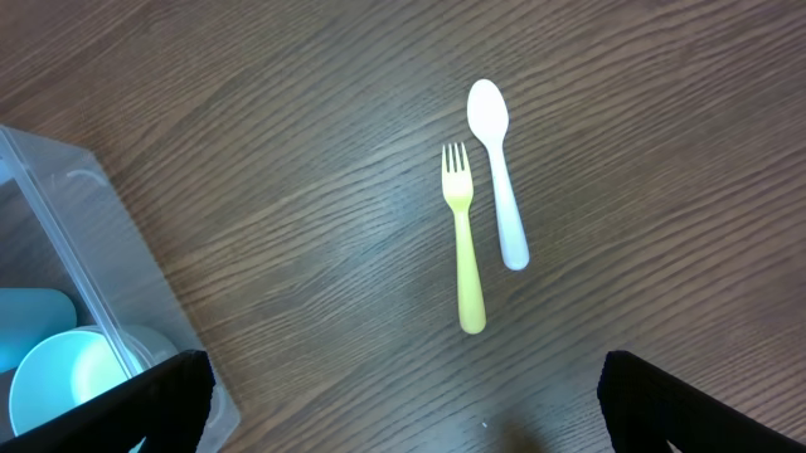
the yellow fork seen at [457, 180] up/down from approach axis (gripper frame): down 0.039 meters
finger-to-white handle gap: 0.266 meters
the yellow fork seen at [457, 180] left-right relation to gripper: right
